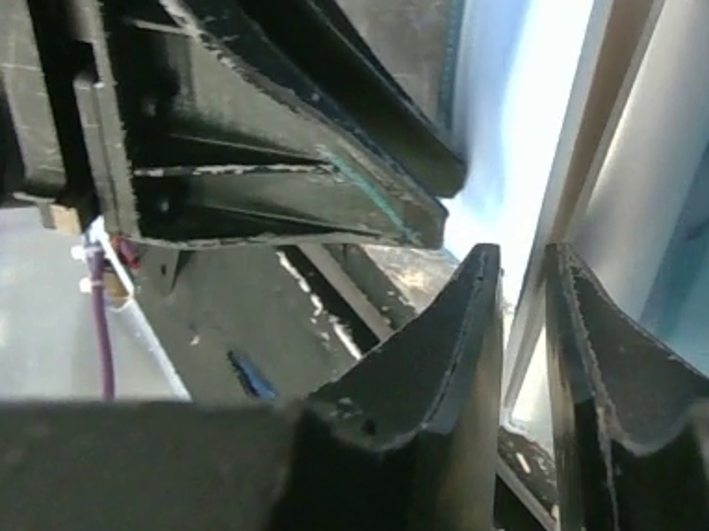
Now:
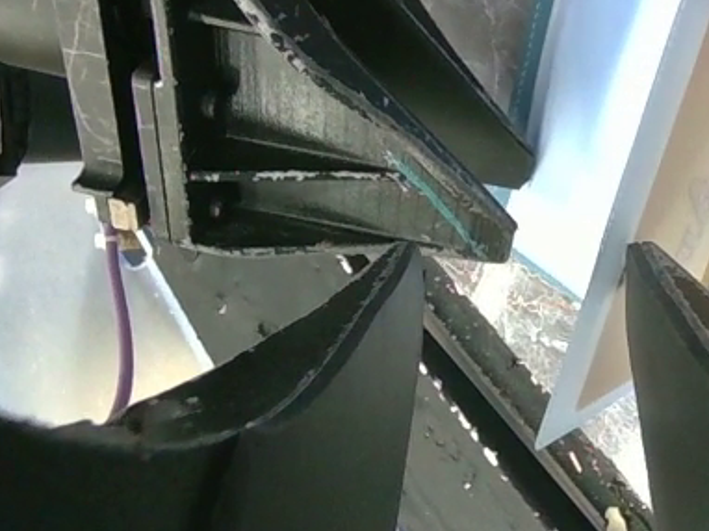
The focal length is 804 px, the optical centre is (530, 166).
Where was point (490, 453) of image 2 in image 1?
hidden
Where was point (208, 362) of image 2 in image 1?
[186, 395]
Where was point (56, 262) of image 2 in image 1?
[50, 313]
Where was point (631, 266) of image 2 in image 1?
moved
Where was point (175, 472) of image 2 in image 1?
on the gripper
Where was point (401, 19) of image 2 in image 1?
[317, 28]
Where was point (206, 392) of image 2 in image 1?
on the gripper
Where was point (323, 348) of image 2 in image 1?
on the gripper
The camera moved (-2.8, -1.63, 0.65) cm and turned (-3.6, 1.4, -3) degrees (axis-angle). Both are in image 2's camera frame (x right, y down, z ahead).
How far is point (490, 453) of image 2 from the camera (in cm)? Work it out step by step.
Same point in image 1: hidden, so can't triangulate
Depth by eye ≈ 26.4 cm
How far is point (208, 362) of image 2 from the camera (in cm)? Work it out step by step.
Same point in image 1: (186, 395)
Lens distortion: small
With the camera's turn undone = (186, 395) rotated by (3.6, -1.4, 3) degrees = (158, 325)
Parallax in x = 158 − 208 = -50 px
Pixels from centre = 158 − 530 = -372 px
Depth = (focal length × move right − pixels from centre × move ahead) / parallax = (804 × (-2.8) − (-372) × 0.65) / (-50) = (-2251.2 − (-241.8)) / (-50) = -2009.4 / (-50) = 40.2 cm
